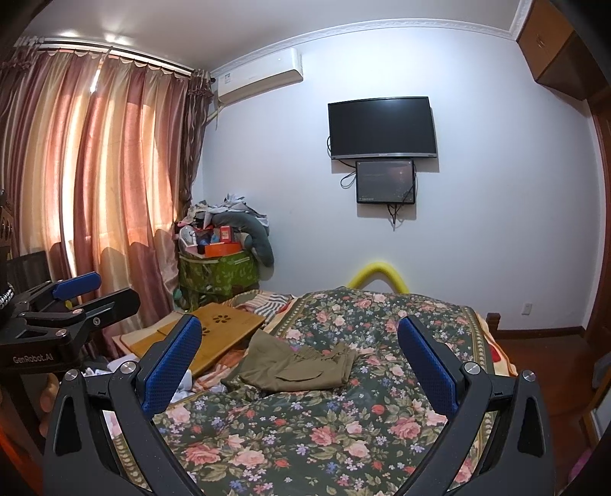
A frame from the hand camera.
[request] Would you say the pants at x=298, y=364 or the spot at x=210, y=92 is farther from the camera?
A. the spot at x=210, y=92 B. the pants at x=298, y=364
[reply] A
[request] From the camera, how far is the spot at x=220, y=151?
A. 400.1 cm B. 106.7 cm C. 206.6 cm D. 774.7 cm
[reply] C
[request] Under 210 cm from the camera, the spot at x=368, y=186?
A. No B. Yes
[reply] B
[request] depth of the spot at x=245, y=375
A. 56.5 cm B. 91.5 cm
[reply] A
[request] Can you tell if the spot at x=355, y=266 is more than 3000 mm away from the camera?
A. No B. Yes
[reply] A
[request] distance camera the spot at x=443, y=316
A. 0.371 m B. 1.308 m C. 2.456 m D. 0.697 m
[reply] D
